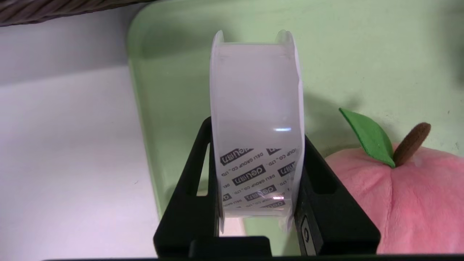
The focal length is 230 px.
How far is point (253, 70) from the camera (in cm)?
13.1
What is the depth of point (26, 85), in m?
0.215
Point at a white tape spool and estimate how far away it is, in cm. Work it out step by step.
Location: (255, 79)
Opposite edges: (254, 43), (261, 215)
Size in pixels = sqrt((261 - 254)^2 + (215 - 43)^2) = 172 px
Real size ≈ 10.6 cm
Distance from the camera = focal length * real size / size in pixels = 230 * 10.6 / 172 = 14.2 cm
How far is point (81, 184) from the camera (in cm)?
22.5
